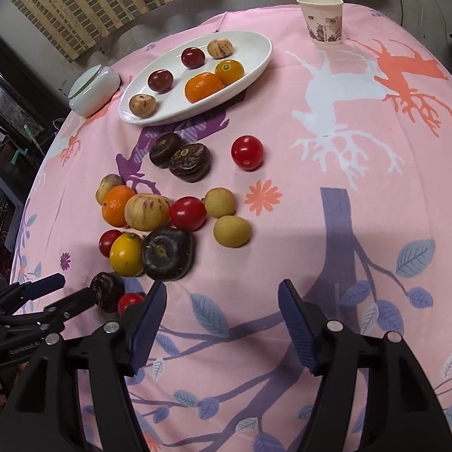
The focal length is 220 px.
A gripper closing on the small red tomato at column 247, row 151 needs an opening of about 1 inch.
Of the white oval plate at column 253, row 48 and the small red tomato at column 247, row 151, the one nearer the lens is the small red tomato.
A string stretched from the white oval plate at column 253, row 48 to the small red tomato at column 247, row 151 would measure 9 inches.
